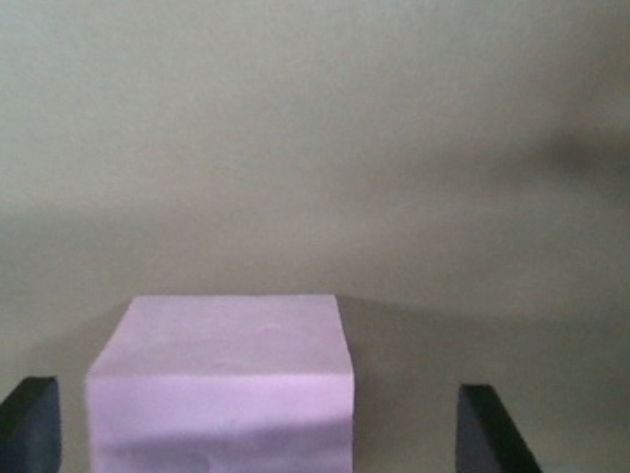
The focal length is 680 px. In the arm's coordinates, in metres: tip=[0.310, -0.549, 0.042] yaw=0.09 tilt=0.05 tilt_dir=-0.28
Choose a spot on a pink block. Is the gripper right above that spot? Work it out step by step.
Pink block: at (220, 395)
Going straight down, the gripper lands at: (259, 418)
Gap right in the picture ≈ -0.009 m
Gap up in the picture ≈ 0.010 m
Picture right, in the arm's axes = (cos(yaw), sin(yaw)) = (cos(0.09), sin(0.09)) = (0.996, 0.090)
Picture up, in the arm's axes = (-sin(yaw), cos(yaw)) = (-0.090, 0.996)
Move = gap right × picture right + gap up × picture up = -0.009 × (0.996, 0.090) + 0.010 × (-0.090, 0.996) = (-0.010, 0.009) m
New position = tip + move = (0.310, -0.549) + (-0.010, 0.009) = (0.300, -0.540) m
Length of the move = √((-0.010)² + 0.009²) = 0.013 m
Lined up (within 0.02 m)? 0.013 < 0.02, so yes
